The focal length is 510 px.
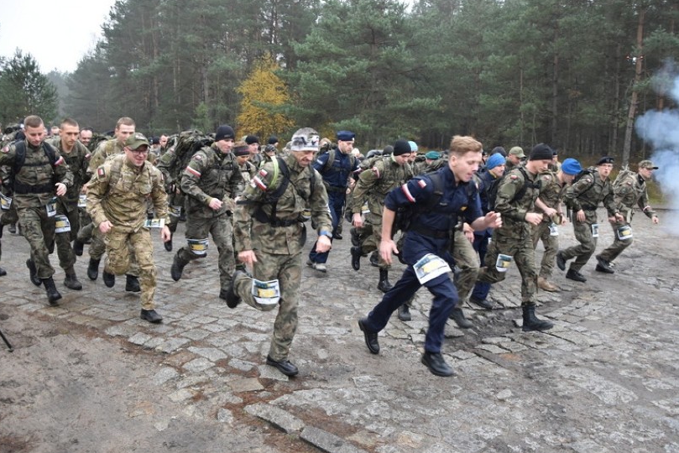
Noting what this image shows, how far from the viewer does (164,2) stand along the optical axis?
40097mm

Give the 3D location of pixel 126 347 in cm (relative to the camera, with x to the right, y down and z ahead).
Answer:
(-225, 128, 534)

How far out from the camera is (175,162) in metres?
8.32

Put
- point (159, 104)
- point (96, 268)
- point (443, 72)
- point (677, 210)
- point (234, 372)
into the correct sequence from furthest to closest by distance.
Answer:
point (159, 104) → point (443, 72) → point (677, 210) → point (96, 268) → point (234, 372)

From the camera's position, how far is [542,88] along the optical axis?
31570mm

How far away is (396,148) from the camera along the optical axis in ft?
25.5

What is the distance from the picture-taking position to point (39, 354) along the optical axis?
5.14 metres

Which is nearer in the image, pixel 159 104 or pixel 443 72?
pixel 443 72

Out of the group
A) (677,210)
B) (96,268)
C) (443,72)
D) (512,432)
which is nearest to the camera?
(512,432)

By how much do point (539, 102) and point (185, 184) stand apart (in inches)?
1106

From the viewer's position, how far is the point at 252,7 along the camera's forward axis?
37.4m

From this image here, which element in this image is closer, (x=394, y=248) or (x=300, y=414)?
(x=300, y=414)

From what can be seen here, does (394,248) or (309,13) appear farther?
(309,13)

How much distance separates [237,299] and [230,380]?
89cm

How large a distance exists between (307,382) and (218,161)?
12.5 ft

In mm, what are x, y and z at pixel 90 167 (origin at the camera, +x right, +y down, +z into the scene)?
(-3873, -919, 7869)

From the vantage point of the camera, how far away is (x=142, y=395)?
14.5ft

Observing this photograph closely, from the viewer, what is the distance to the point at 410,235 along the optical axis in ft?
16.3

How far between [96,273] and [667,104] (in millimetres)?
29914

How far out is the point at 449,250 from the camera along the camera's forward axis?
18.4 ft

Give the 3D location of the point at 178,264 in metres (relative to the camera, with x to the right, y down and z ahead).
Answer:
(-2.44, 0.58, 7.67)

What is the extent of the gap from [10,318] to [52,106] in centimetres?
3459

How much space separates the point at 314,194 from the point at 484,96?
96.1 ft
